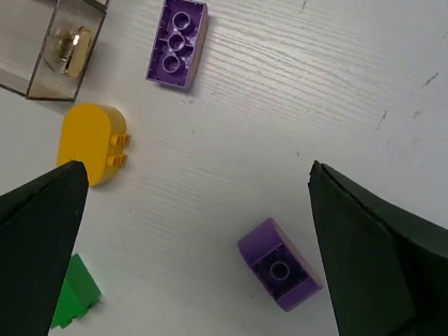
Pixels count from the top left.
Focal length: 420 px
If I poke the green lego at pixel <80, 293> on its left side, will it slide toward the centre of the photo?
yes
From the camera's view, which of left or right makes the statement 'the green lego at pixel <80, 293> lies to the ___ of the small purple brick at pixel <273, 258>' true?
left
